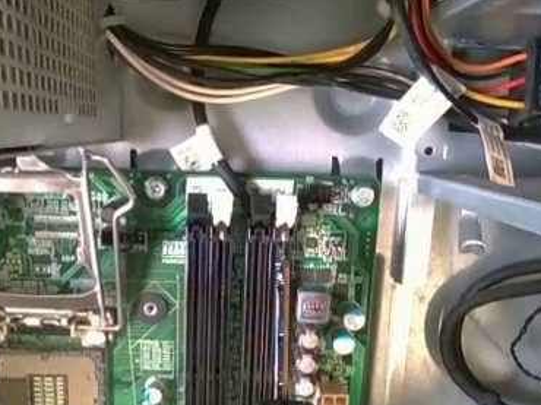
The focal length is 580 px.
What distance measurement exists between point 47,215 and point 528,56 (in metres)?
0.163

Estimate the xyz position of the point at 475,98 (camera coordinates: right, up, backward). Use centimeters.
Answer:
(6.0, 3.0, -17.4)

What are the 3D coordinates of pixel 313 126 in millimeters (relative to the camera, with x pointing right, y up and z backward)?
(15, 27, -210)

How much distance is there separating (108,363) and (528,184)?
0.152 metres

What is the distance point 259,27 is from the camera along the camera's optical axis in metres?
0.204

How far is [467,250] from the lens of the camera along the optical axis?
184 mm

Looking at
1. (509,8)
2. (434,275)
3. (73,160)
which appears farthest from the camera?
(434,275)

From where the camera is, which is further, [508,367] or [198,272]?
[508,367]

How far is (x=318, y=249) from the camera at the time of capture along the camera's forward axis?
206mm

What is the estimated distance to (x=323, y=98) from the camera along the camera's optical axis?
0.688ft

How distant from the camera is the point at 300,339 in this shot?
19.8 centimetres

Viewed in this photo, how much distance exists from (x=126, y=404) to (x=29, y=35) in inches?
5.71

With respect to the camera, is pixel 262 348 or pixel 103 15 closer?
pixel 103 15

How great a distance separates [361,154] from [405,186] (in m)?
0.020

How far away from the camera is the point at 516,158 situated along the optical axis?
21.0cm

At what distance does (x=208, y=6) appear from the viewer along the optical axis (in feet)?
0.652

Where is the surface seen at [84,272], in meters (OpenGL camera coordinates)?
(-0.066, -0.025, -0.200)

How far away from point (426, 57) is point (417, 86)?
0.058 feet

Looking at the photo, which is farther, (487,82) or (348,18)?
(348,18)

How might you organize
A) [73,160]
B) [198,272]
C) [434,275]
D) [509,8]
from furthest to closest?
1. [434,275]
2. [198,272]
3. [73,160]
4. [509,8]

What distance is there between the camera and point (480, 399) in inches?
8.76

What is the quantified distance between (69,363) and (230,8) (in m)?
0.136

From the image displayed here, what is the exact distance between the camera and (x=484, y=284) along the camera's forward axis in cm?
22.3
